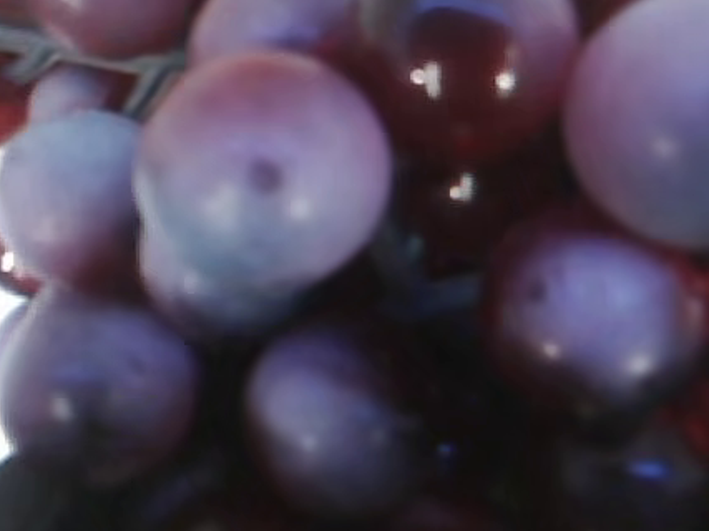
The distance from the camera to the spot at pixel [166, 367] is 80 millimeters.
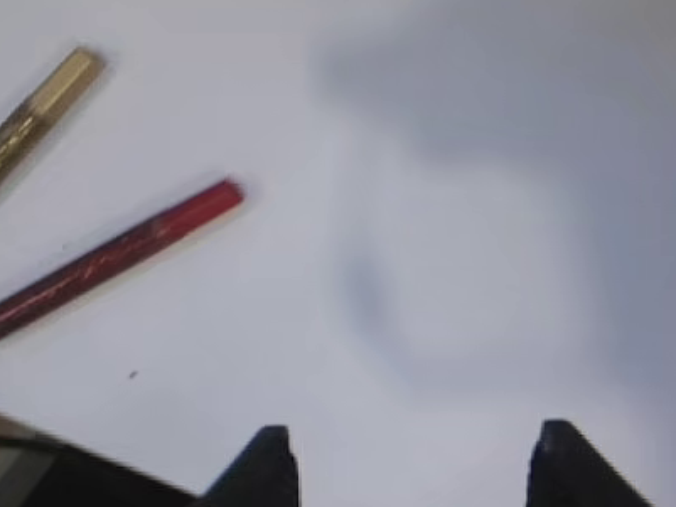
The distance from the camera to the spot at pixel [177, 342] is 358 millimeters.
